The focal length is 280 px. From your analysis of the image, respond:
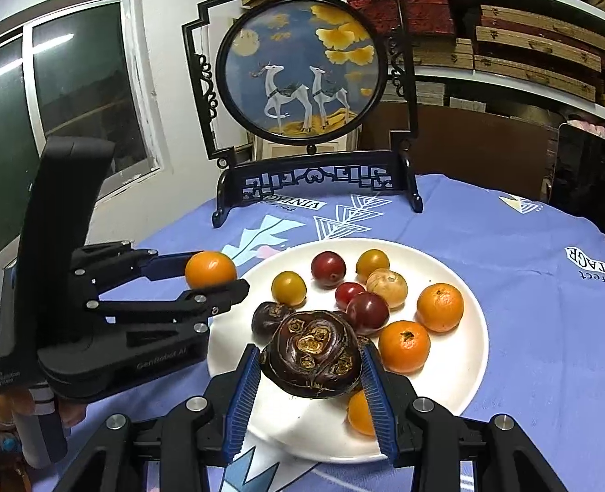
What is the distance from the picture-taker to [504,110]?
822mm

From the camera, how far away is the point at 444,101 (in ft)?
3.17

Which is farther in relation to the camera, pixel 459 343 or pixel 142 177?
pixel 142 177

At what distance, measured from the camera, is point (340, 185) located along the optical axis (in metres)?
0.55

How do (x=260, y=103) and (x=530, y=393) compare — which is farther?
(x=260, y=103)

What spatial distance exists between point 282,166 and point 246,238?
0.17m

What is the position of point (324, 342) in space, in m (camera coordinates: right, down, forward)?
(0.009, 0.039, 0.109)

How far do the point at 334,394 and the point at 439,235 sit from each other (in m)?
0.36

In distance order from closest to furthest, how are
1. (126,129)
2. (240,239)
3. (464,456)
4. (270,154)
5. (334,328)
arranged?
(464,456) < (334,328) < (240,239) < (126,129) < (270,154)

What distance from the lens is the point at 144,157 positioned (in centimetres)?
124.6

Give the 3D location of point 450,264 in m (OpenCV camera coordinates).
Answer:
(0.191, 0.020, 0.328)

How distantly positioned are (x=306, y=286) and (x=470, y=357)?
0.18 meters

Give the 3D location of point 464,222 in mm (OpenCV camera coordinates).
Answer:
(270, -47, 416)

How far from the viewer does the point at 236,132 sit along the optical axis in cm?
150.4

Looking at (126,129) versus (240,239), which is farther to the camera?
(126,129)

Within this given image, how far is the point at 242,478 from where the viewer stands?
0.497ft

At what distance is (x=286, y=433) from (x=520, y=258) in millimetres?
372

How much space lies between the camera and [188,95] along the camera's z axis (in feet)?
3.98

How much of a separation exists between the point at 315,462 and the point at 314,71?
1.763 feet

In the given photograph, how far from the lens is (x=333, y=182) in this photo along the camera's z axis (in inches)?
21.42

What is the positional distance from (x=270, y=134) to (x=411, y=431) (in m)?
0.51

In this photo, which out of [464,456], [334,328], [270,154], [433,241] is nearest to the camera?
[464,456]

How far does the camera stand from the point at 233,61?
0.43m
